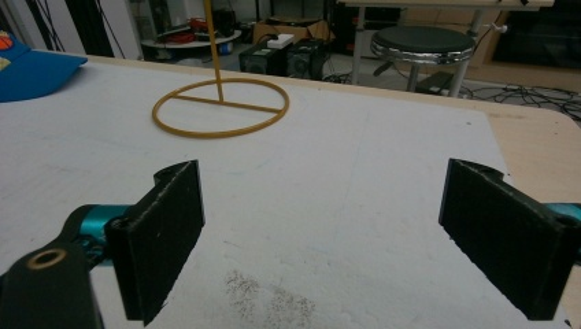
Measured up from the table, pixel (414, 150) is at 0 cm.
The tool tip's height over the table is 7 cm.
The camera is 15 cm above the table.
